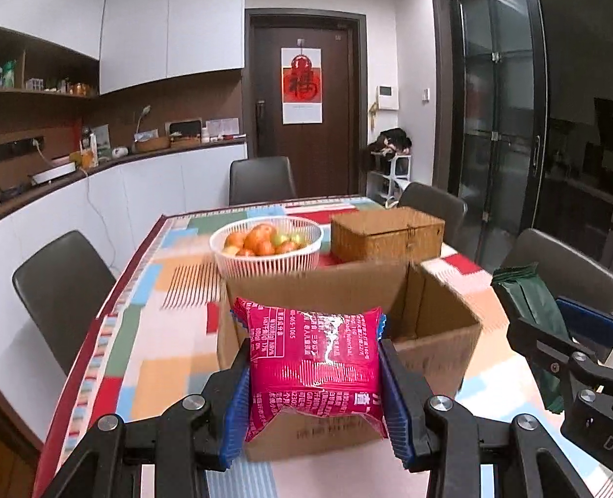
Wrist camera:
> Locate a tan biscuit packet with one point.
not in frame
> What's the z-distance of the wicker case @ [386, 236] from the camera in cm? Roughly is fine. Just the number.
61
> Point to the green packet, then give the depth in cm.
[533, 319], 12 centimeters
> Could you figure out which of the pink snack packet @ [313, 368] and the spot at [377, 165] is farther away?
spot at [377, 165]
